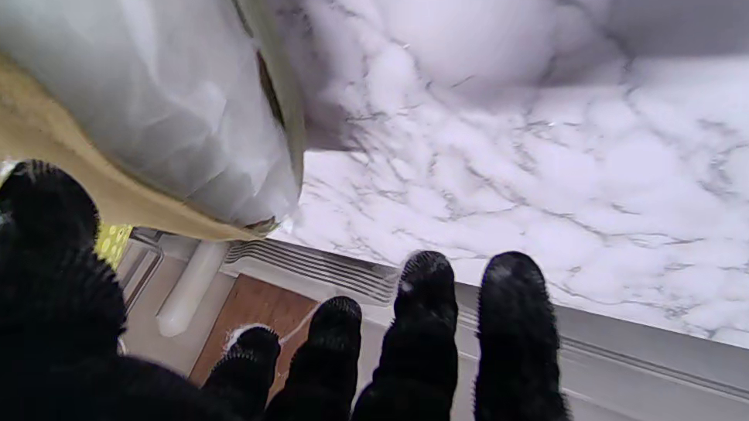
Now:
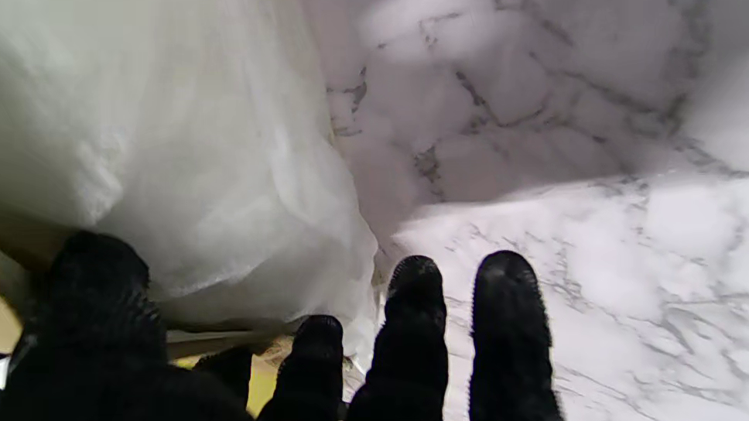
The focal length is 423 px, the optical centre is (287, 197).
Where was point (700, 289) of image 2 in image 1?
[360, 107]
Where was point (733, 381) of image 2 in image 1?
[399, 183]
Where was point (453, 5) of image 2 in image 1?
out of view
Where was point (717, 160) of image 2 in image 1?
[336, 0]
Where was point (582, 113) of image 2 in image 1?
out of view
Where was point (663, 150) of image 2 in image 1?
out of view
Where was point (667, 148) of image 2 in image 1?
out of view
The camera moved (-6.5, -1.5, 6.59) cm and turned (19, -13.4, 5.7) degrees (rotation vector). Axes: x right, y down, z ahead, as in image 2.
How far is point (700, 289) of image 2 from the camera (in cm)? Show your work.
In image 1: (360, 107)
Lens distortion: too large to triangulate
Depth by eye ≈ 16.1 cm
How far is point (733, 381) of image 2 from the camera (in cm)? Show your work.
In image 1: (399, 183)
Lens distortion: too large to triangulate
Depth by eye ≈ 19.9 cm
